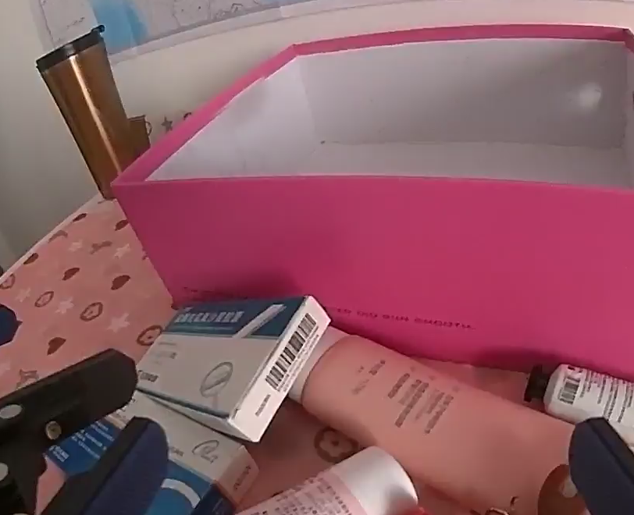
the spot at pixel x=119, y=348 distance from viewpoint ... 11.9 inches
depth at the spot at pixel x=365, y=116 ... 16.7 inches
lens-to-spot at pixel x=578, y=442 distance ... 3.6 inches
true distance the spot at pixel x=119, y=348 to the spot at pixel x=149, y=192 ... 4.8 inches
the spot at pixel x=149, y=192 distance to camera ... 9.5 inches
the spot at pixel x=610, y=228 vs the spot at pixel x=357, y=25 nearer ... the spot at pixel x=610, y=228
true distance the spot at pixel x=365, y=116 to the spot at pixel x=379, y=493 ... 13.5 inches
